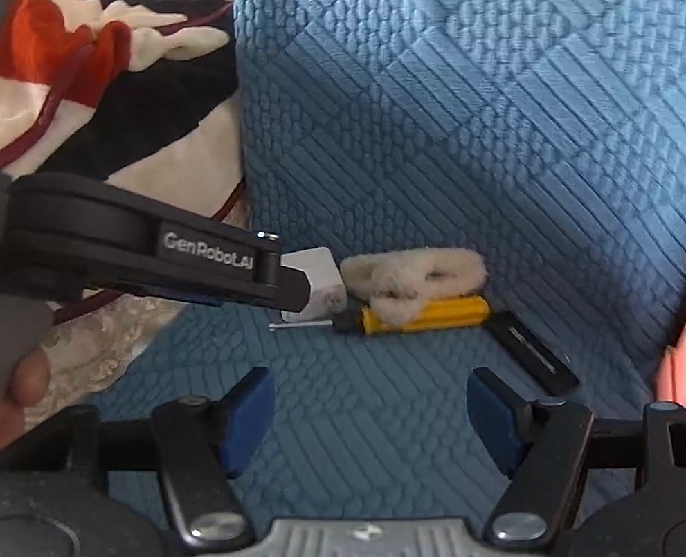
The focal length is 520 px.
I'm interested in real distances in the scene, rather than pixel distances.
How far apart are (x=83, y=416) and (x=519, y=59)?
28.0cm

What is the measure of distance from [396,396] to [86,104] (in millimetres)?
275

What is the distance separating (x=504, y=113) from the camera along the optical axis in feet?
0.94

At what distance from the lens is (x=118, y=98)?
31.2 cm

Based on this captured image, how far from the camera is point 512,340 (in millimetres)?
327

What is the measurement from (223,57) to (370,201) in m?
0.17

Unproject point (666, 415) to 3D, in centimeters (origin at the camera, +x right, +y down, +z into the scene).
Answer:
(6.0, 2.6, 7.9)

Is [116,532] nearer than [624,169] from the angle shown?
Yes

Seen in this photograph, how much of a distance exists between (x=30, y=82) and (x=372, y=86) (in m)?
0.23

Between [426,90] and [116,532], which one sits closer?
[116,532]

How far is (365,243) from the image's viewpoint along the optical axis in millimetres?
382

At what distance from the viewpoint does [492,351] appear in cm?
32.9

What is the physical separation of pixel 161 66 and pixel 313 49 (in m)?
0.12

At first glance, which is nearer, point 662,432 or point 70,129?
point 662,432

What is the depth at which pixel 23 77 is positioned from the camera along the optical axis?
26.4 centimetres

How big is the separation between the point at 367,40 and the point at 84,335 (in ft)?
0.89

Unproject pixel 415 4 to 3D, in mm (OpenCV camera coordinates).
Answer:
(42, -165, 275)

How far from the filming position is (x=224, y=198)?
38.9cm

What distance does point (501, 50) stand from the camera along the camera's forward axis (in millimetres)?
267

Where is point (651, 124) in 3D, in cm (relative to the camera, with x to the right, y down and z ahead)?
(17.5, -8.7, 24.4)

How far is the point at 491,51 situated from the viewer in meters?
0.27
